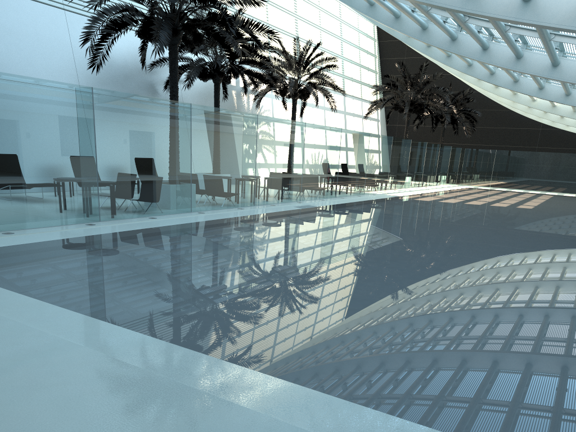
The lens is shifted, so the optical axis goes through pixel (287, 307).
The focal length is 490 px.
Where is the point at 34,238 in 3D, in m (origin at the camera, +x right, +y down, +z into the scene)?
(-4.40, -1.19, 8.50)

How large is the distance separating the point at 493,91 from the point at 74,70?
1940cm

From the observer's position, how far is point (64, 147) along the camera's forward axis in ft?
30.9

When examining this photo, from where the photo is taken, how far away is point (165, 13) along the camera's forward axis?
11620mm

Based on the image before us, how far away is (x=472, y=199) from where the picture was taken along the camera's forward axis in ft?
78.9

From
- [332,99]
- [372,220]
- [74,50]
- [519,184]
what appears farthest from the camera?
[519,184]

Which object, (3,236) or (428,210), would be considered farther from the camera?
(428,210)

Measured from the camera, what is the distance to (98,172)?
33.4 ft

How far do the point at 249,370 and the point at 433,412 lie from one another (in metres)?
1.44

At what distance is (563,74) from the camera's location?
1291 centimetres

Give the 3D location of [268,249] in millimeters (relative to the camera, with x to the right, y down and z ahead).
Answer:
(-360, -1042, 8846)

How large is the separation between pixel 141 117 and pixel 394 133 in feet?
109

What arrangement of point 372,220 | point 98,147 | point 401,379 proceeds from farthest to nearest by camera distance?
point 372,220
point 98,147
point 401,379

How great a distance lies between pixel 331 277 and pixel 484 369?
320cm

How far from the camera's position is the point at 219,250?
27.9ft

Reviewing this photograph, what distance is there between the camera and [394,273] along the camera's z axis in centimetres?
761

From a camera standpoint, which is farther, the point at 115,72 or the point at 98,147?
the point at 115,72

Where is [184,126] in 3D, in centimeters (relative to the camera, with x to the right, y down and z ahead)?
(-253, -441, 1195)

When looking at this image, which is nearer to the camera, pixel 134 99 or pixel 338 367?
pixel 338 367

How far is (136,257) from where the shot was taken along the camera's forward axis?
7.59 metres

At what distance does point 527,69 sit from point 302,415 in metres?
13.9

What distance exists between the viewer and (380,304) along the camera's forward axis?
19.5 ft

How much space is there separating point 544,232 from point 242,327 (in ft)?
37.8
